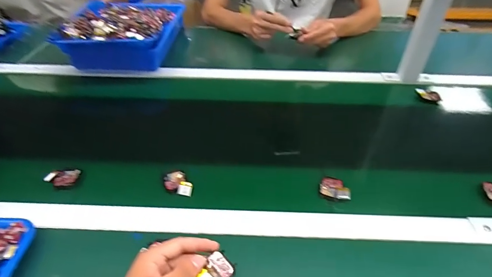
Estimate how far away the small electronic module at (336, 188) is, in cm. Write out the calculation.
Endpoints: (319, 185), (351, 194)
True span ~ 5.4 cm
Span in pixels = sqrt((351 - 319)**2 + (194 - 185)**2) = 33 px
Focal length ~ 310 px
Depth = focal length * true span / span in pixels = 310 * 5.4 / 33 = 50.7 cm
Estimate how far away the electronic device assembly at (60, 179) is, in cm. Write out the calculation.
Endpoints: (42, 180), (79, 177)
True span ~ 6.2 cm
Span in pixels = sqrt((79 - 42)**2 + (180 - 177)**2) = 37 px
Depth = focal length * true span / span in pixels = 310 * 6.2 / 37 = 51.9 cm
